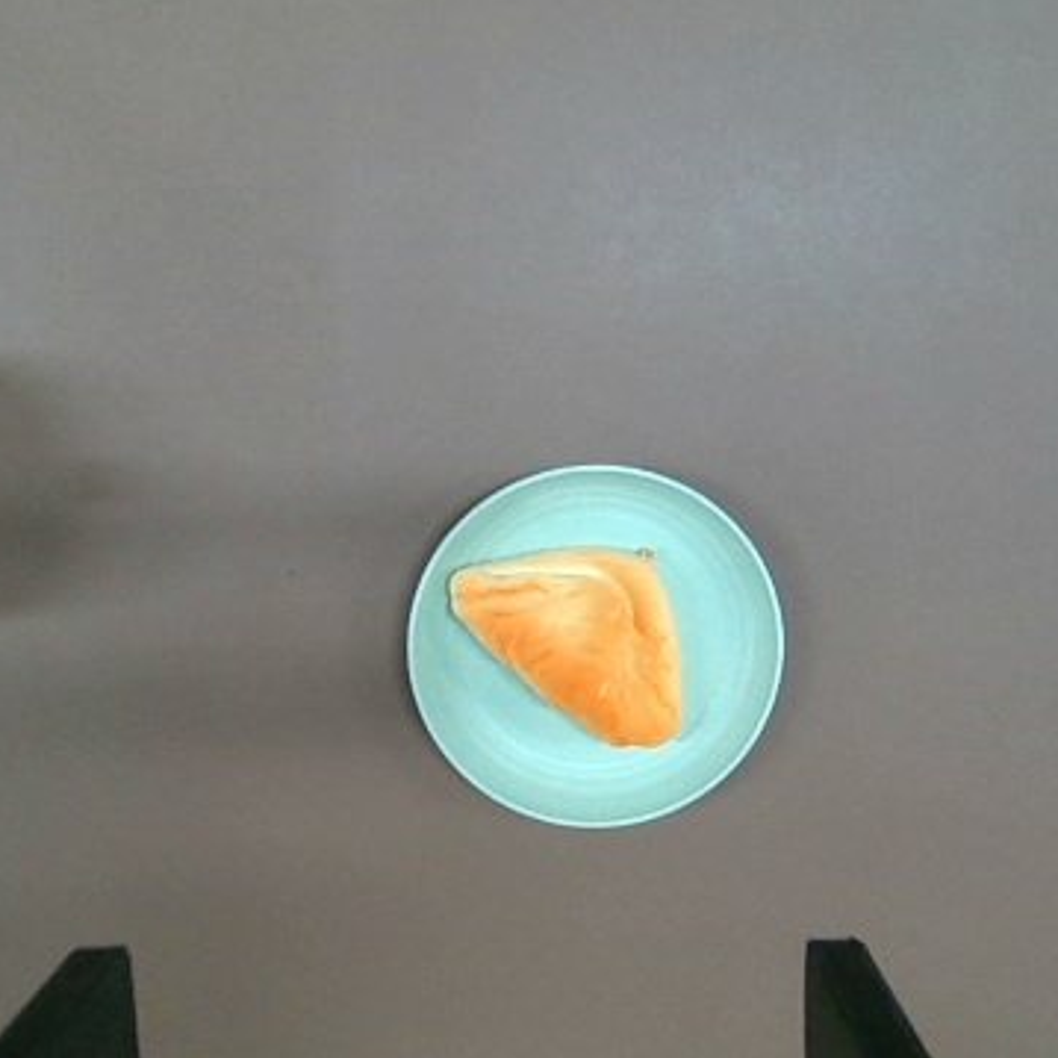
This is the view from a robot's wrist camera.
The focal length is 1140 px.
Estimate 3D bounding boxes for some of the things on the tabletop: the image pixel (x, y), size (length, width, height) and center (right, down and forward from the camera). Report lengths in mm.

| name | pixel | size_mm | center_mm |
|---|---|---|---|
| light green plate | [505, 741] | [196, 192, 19] | [35, 65, 615] |

